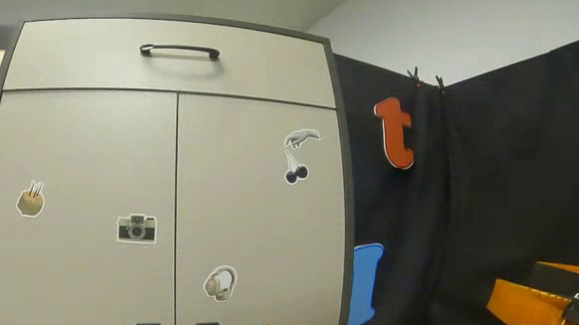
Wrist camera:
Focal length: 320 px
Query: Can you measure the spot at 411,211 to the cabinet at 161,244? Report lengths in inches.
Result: 34.5 inches.
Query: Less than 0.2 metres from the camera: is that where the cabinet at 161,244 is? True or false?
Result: False.
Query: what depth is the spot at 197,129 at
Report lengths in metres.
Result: 0.398 metres.
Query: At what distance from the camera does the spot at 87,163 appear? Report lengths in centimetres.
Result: 32.3 centimetres.
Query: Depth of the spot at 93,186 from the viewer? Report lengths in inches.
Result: 12.6 inches.
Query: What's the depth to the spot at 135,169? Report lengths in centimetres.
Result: 34.9 centimetres.
